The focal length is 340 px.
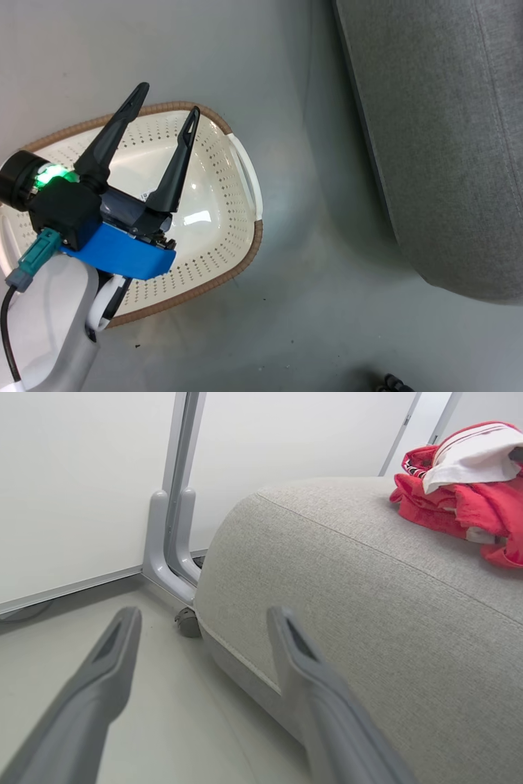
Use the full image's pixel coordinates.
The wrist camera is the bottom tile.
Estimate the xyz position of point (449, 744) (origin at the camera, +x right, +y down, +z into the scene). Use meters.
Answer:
(0.172, 0.144, 0.330)

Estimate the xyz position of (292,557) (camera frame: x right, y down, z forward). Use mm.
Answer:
(36, -35, 406)

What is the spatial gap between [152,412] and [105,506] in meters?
0.175

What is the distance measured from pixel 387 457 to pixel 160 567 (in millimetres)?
1112

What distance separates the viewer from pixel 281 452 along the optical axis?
881 millimetres

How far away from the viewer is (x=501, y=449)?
0.351 meters

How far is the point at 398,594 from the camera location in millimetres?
348

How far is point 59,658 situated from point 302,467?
31.60 inches

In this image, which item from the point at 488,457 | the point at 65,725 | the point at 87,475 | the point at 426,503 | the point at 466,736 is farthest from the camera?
the point at 87,475

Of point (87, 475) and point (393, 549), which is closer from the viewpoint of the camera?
point (393, 549)

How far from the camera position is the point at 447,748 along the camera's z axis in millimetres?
332

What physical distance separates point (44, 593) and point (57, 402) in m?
0.308

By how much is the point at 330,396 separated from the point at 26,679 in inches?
37.12

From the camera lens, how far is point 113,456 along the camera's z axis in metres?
0.523

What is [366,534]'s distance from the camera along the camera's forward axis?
0.385 meters

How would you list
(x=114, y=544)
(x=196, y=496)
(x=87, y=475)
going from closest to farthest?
(x=87, y=475), (x=114, y=544), (x=196, y=496)

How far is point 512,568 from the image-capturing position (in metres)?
0.350

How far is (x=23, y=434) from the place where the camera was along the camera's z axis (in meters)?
0.400

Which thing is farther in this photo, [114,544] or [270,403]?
[270,403]

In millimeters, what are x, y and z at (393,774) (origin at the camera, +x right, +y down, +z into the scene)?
(21, 30, 57)

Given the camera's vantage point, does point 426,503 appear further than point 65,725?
Yes

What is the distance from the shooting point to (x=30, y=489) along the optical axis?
439 millimetres

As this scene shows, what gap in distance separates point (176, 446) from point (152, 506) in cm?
12.0
